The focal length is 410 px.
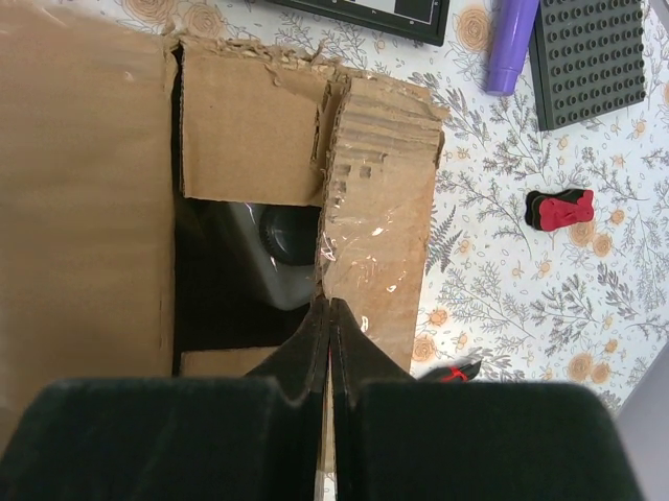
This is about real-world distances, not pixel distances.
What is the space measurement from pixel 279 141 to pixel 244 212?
3.2cm

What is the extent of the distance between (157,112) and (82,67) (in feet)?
0.072

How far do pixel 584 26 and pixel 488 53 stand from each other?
0.102m

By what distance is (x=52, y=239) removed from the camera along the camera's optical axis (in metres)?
0.121

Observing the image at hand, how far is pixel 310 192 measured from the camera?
152mm

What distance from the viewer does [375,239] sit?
0.523 ft

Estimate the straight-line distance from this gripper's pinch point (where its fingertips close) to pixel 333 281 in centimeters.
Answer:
1.0

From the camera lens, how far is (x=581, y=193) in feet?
1.466

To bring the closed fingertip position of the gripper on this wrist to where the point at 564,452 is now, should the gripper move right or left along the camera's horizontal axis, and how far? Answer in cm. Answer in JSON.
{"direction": "right", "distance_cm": 1.8}

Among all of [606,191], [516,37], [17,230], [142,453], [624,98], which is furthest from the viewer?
[606,191]

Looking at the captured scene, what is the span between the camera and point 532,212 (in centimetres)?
44.9

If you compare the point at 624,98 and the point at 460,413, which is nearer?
the point at 460,413

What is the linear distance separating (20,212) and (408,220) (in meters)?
0.130

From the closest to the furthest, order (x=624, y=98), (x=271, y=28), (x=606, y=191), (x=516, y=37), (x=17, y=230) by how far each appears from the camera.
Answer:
(x=17, y=230) < (x=271, y=28) < (x=516, y=37) < (x=624, y=98) < (x=606, y=191)

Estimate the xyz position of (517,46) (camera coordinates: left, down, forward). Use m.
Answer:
(-0.170, -0.194, 0.378)

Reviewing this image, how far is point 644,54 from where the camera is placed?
462mm

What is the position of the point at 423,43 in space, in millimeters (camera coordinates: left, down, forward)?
(-83, -198, 380)

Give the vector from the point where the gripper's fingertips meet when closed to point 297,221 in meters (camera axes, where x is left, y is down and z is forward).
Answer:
(0.014, -0.032, 0.015)

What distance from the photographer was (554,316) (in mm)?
495

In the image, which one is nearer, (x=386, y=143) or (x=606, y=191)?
(x=386, y=143)

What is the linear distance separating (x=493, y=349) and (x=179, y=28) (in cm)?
44.9

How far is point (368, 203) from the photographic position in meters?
0.154

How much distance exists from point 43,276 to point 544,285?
49.1 centimetres

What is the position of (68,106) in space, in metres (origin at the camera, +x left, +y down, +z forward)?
(0.076, -0.042, 0.115)

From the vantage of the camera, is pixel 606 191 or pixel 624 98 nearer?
pixel 624 98

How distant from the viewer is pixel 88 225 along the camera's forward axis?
0.123 m

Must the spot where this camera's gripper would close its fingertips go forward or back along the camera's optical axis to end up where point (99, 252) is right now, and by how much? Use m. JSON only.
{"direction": "back", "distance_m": 0.023}
